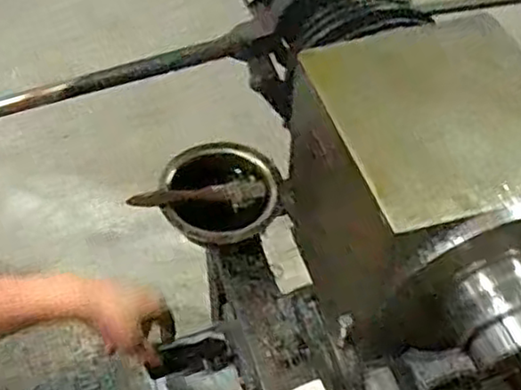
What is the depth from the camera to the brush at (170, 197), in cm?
73.7
